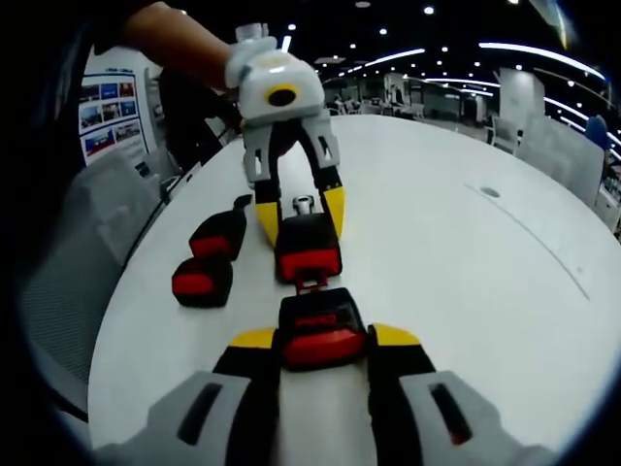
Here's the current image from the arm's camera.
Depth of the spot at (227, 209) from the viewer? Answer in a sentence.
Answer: Relative to the camera, the spot at (227, 209) sits at a depth of 0.290 metres.
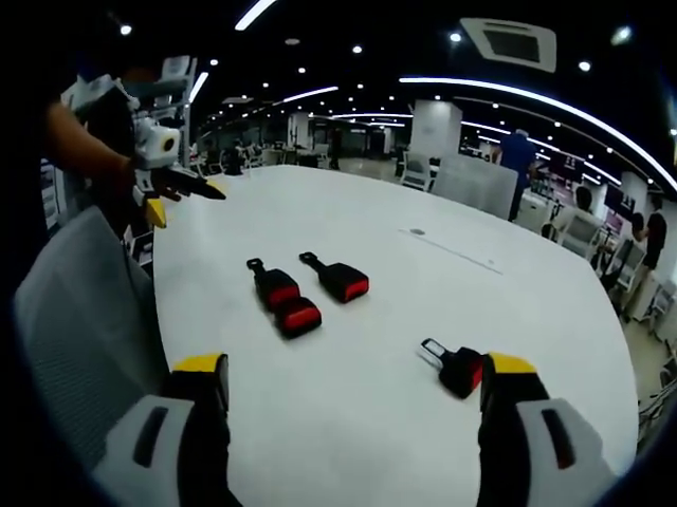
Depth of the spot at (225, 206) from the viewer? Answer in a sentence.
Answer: Relative to the camera, the spot at (225, 206) sits at a depth of 0.687 metres.
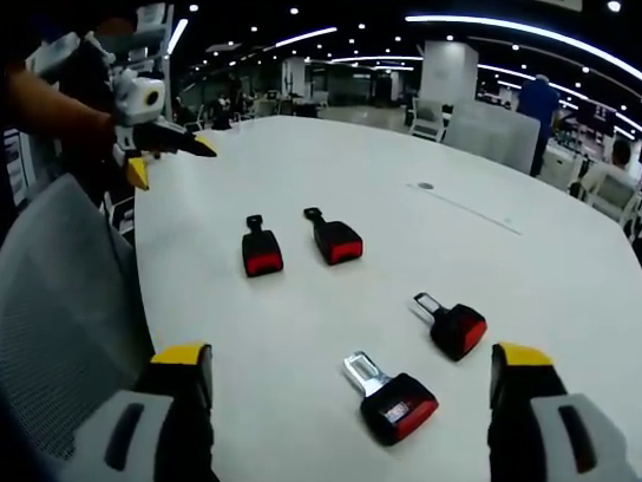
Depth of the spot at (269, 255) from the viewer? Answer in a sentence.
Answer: Relative to the camera, the spot at (269, 255) sits at a depth of 0.297 metres.
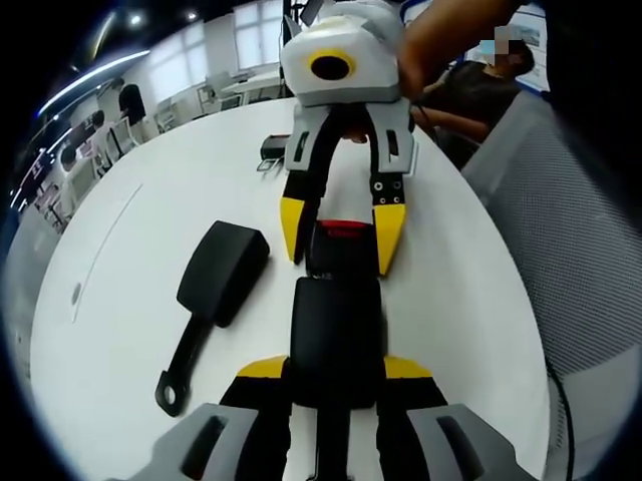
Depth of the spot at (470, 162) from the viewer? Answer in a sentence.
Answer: Relative to the camera, the spot at (470, 162) sits at a depth of 0.243 metres.
